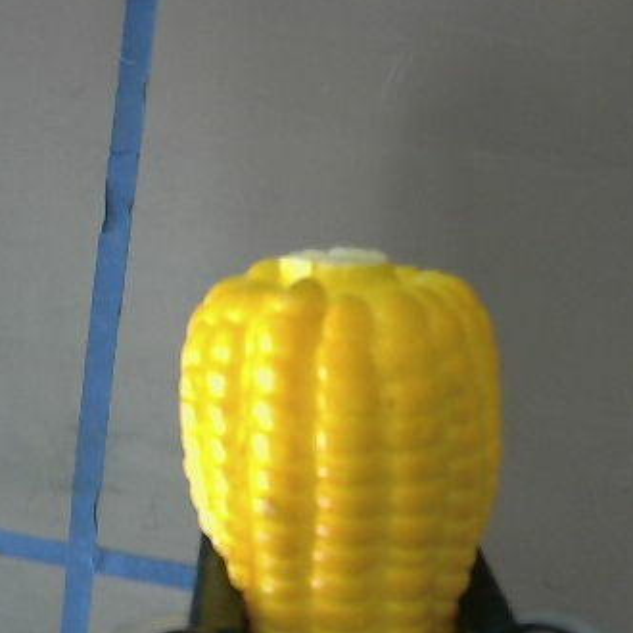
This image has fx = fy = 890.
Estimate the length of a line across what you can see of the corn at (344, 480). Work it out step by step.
Physical span ≈ 4.7 cm
Endpoints: (188, 480), (495, 480)
Apparent span = 495 - 188 = 307 px
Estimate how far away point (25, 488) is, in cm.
31.7
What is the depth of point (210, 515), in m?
0.135
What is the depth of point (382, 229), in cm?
27.9
